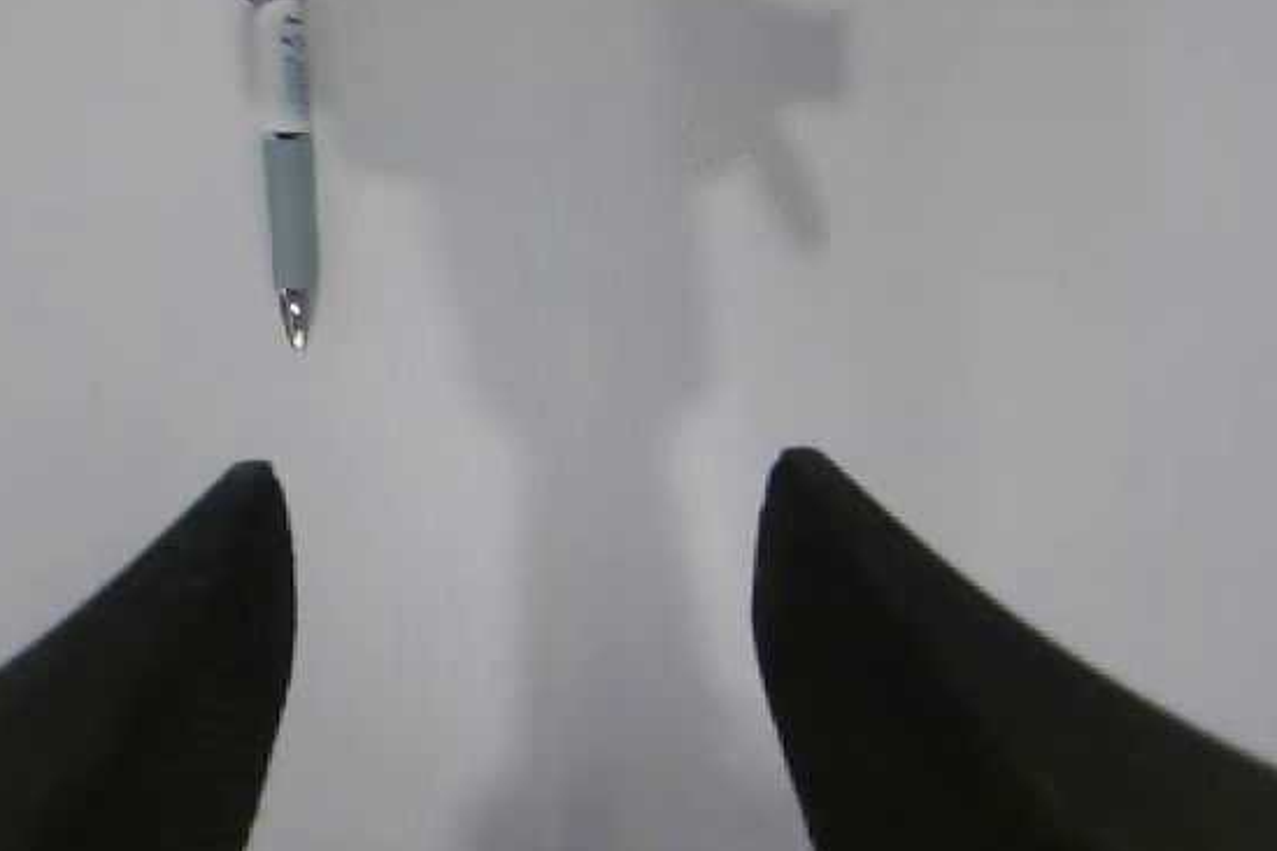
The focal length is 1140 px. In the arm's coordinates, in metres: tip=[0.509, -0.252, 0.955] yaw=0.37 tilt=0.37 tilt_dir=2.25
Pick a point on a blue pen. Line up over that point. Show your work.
Blue pen: at (273, 66)
Going straight down, the gripper lands at: (593, 352)
Offset right in the image ≈ -0.078 m
Offset up in the image ≈ 0.071 m
Image right, in the arm's axes = (cos(yaw), sin(yaw)) = (cos(0.37), sin(0.37)) = (0.932, 0.362)
Image up, in the arm's axes = (-sin(yaw), cos(yaw)) = (-0.362, 0.932)
Move = offset right * image right + offset up * image up = -0.078 * (0.932, 0.362) + 0.071 * (-0.362, 0.932) = (-0.098, 0.038) m
Goal = tip + move = (0.509, -0.252) + (-0.098, 0.038) = (0.411, -0.214) m
Length of the move = sqrt((-0.098)^2 + 0.038^2) = 0.105 m
Lined up before moving (within 0.02 m)? 0.105 >= 0.02, so no
